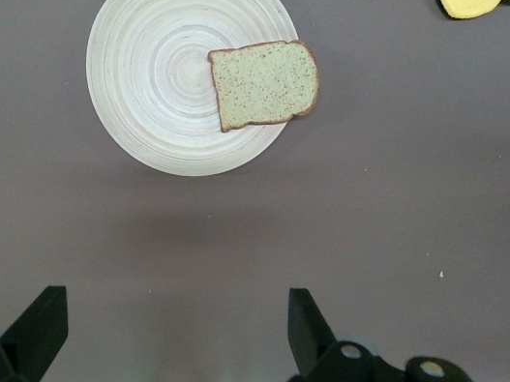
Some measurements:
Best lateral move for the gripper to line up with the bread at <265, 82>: right.
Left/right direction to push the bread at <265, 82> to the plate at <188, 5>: left.
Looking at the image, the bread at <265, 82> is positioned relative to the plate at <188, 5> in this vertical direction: down.
